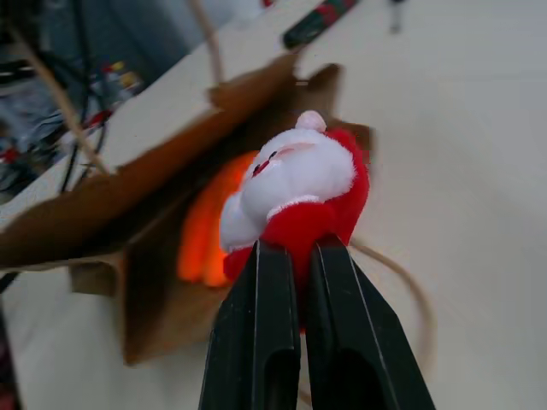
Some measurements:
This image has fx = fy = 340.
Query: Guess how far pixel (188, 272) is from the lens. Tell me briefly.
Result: The camera is 21.7 centimetres from pixel (188, 272).
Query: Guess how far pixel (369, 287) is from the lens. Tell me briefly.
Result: The camera is 6.8 centimetres from pixel (369, 287).
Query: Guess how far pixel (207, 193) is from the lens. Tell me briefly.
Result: The camera is 24.1 centimetres from pixel (207, 193).
